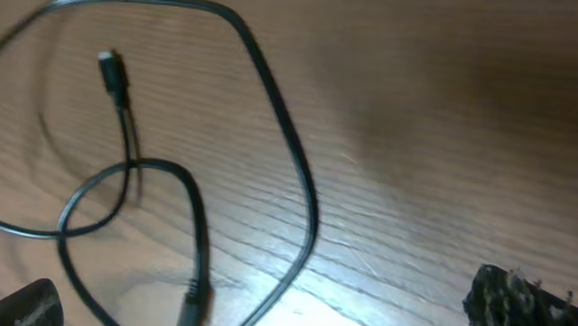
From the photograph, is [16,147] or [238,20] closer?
[238,20]

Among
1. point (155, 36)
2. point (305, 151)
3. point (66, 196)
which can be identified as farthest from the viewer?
point (66, 196)

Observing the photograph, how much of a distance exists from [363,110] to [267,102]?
0.155 feet

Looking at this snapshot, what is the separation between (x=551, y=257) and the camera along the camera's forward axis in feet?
0.530

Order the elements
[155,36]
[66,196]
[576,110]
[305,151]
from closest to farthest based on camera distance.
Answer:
[576,110] → [305,151] → [155,36] → [66,196]

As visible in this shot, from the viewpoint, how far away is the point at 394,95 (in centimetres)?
18.1

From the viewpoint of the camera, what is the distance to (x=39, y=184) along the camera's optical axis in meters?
0.255

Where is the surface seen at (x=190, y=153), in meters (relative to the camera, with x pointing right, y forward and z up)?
(-0.053, 0.216, 0.005)

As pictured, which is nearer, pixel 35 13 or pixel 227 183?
pixel 227 183

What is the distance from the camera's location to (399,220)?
0.180 m

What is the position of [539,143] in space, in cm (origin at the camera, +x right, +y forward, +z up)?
(9.5, 16.3, 0.7)

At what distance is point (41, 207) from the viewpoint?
25.4cm

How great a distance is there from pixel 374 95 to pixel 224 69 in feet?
0.255

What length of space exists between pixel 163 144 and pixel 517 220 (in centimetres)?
17.2

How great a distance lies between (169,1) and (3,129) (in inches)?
6.18

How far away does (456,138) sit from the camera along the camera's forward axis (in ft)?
0.567

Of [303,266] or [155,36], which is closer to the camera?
[303,266]

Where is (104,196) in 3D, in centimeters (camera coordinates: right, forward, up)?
(-11.1, 23.6, -2.0)

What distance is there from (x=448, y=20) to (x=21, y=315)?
0.178 meters

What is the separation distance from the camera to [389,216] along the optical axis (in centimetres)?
18.1

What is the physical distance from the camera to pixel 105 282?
0.236 meters

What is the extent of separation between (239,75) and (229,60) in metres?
0.010

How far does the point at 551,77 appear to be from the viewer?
0.531ft
